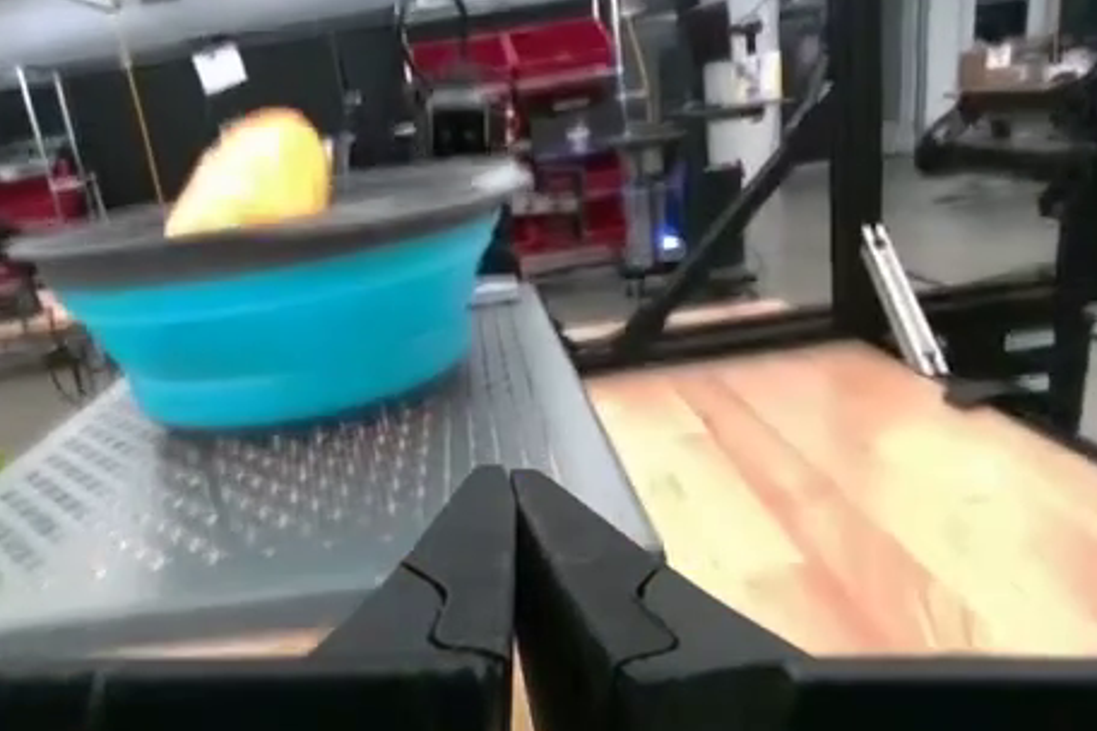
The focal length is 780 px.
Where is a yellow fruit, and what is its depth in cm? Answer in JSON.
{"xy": [258, 183], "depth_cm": 28.2}
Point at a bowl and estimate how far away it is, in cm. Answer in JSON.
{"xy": [275, 323], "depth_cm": 24.7}
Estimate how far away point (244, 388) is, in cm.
26.6
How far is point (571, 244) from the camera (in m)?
4.804
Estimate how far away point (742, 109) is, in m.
3.864
